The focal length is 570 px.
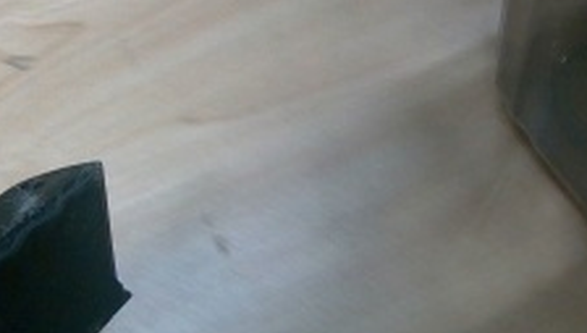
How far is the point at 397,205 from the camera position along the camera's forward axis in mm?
143

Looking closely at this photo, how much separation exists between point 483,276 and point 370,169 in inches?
1.54

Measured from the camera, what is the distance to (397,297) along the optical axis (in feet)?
0.434

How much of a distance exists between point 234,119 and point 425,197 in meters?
0.057

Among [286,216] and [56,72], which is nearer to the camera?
[286,216]

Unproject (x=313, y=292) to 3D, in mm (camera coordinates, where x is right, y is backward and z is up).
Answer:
(5, -135, -30)

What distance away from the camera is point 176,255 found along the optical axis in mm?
144

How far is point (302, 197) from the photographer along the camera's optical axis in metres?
0.147

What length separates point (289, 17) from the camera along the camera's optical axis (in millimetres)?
175

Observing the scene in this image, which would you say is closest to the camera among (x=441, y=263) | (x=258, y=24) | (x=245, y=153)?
(x=441, y=263)

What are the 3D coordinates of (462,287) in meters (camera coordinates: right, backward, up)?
(0.040, -0.131, -0.028)

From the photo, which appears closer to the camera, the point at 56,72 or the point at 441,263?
the point at 441,263

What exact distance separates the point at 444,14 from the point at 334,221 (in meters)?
0.074

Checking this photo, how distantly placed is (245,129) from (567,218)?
87mm

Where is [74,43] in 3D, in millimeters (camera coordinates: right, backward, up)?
(-67, -181, 38)

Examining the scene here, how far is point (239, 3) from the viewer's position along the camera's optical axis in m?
0.180

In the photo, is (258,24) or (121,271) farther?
(258,24)

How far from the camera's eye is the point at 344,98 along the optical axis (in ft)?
0.524

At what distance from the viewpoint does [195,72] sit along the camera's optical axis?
0.558ft

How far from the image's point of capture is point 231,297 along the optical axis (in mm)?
137

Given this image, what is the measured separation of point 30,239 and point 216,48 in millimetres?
109

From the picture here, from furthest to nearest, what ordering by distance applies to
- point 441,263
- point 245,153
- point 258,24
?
1. point 258,24
2. point 245,153
3. point 441,263
